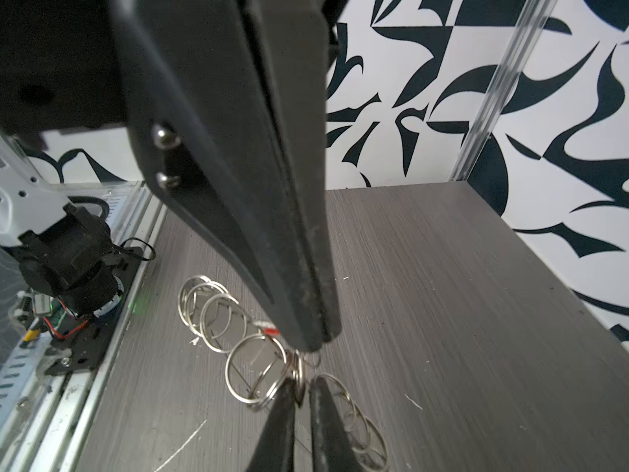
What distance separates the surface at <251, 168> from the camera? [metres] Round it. 0.05
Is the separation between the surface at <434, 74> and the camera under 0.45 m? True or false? False
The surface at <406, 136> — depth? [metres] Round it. 0.65
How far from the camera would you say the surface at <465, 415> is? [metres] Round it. 0.32
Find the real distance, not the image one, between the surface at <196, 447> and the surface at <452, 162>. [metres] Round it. 0.77
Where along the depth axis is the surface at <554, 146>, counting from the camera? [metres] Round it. 0.51
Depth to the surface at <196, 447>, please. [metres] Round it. 0.28
